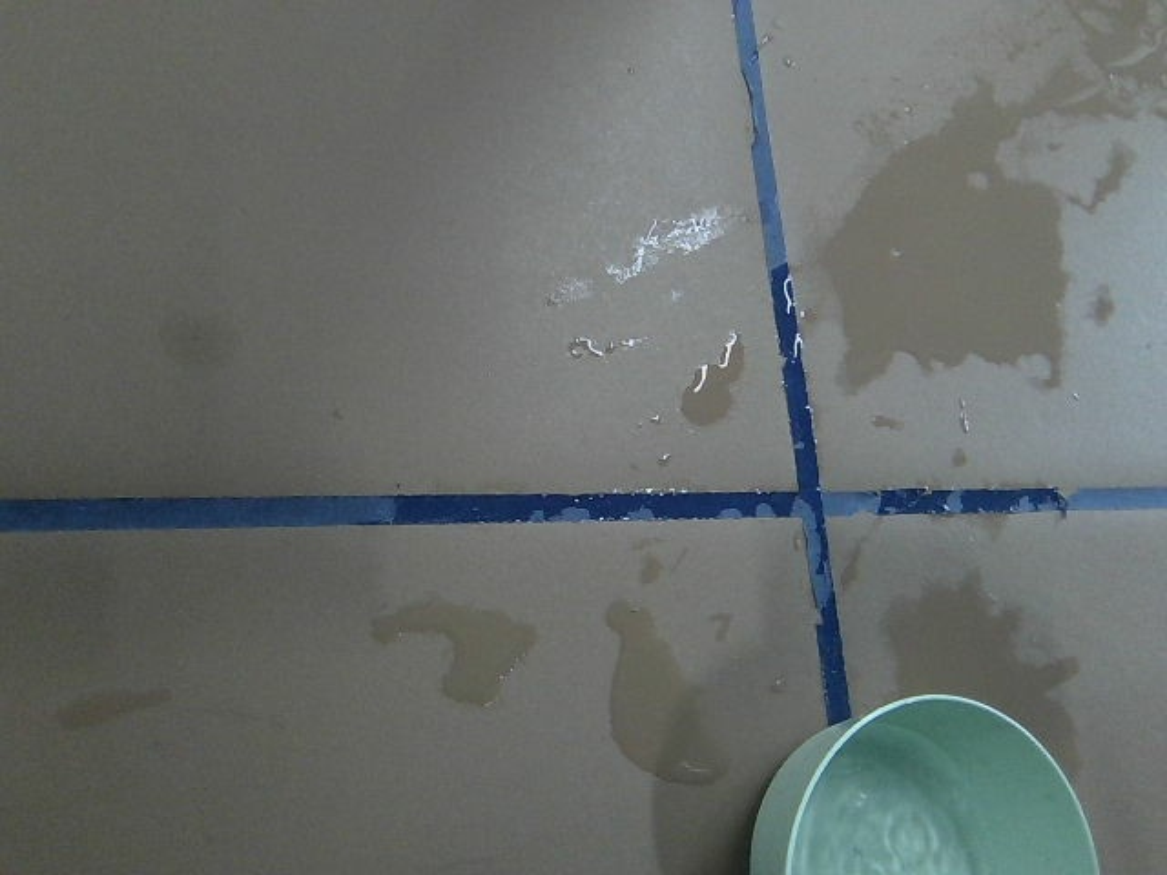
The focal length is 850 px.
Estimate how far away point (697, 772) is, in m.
0.294
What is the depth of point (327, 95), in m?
0.312
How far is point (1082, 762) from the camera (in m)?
0.339
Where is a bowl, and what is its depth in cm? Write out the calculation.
Pixel: (934, 784)
Edges: (770, 784), (1069, 784)
Size in the image = 1069 − 770 = 299 px
Actual size ≈ 10.2 cm
Depth = focal length × actual size / size in the image = 850 × 10.2 / 299 = 29.0 cm
